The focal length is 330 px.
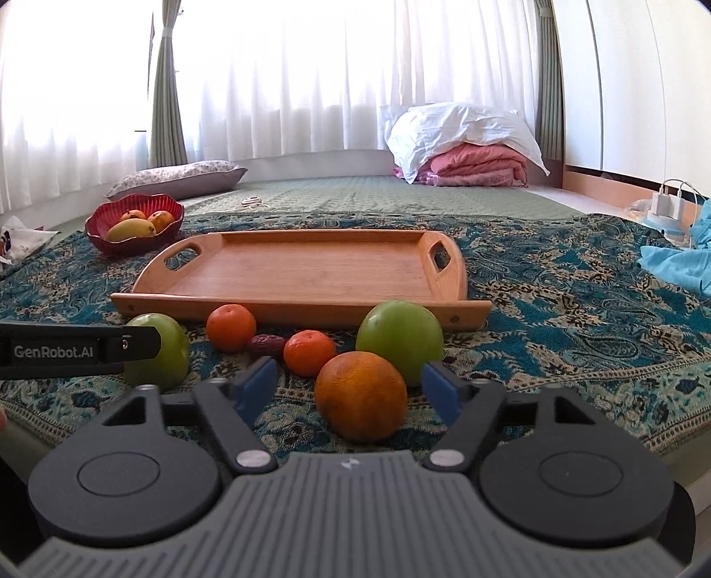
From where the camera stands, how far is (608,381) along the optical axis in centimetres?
17.4

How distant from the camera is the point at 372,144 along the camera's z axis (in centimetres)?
166.6

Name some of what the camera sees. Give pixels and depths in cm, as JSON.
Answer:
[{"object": "large orange", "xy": [361, 396], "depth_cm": 15.0}]

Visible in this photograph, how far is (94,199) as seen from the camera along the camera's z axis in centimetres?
116.6

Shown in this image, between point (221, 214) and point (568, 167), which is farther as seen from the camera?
point (568, 167)

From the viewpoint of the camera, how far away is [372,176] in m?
1.758

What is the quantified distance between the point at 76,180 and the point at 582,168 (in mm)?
2367

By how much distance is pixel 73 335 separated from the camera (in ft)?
0.354

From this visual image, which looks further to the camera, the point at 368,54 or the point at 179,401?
the point at 368,54

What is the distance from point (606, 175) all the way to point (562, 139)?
424mm

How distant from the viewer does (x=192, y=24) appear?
1.364 metres

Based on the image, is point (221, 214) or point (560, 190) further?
point (560, 190)

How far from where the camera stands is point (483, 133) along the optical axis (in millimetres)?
1309

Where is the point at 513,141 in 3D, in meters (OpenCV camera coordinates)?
(0.735, -0.654, 1.285)

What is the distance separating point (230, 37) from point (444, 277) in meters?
1.966

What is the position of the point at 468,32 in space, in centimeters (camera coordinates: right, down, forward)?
(64.6, -140.4, 137.1)

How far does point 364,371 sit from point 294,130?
1771 mm

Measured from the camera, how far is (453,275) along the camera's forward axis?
30.8 cm
